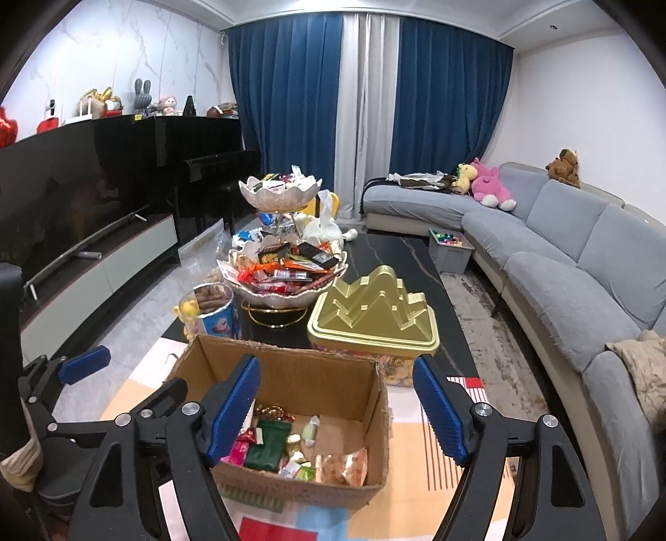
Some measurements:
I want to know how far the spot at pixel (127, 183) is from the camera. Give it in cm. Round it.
118 cm.
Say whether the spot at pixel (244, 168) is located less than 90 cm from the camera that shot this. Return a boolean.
False
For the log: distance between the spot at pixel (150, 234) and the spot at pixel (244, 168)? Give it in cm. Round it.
118 cm.
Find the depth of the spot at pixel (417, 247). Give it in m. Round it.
0.95 m.
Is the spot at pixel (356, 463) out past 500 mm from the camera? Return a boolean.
False
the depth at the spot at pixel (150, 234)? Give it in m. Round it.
1.22 m.
